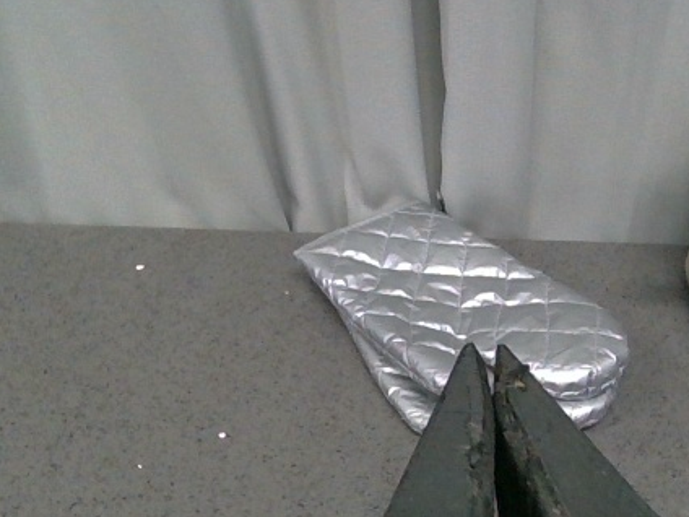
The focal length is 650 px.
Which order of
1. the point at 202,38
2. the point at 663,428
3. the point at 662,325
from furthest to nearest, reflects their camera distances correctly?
the point at 202,38
the point at 662,325
the point at 663,428

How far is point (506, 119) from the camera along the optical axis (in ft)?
1.854

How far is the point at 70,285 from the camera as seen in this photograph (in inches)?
23.98

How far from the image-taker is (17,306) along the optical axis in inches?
23.08

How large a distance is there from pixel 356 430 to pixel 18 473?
218mm

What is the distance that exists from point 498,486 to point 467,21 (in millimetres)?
489

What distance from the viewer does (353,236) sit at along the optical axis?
58.9 cm

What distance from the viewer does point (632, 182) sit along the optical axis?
23.55 inches

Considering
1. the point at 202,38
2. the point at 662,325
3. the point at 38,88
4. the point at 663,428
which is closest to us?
the point at 663,428

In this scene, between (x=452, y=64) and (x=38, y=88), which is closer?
(x=452, y=64)

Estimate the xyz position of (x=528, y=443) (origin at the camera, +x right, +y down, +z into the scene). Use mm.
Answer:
(21, 21, 74)

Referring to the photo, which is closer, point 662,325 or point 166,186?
point 662,325

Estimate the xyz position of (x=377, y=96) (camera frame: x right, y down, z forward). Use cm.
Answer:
(3.0, -14.2, 57.0)

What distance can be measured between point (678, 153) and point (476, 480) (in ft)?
1.950

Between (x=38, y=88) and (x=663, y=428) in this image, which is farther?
(x=38, y=88)

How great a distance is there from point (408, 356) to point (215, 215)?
0.307 m

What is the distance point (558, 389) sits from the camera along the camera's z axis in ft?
1.412

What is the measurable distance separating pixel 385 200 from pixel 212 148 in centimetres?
17.3

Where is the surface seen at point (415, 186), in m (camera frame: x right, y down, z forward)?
(0.069, -0.070, 0.624)

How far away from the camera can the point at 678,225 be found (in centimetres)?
61.6

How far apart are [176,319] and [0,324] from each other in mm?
142

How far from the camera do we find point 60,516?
0.412m

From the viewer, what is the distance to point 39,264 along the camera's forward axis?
2.091 feet
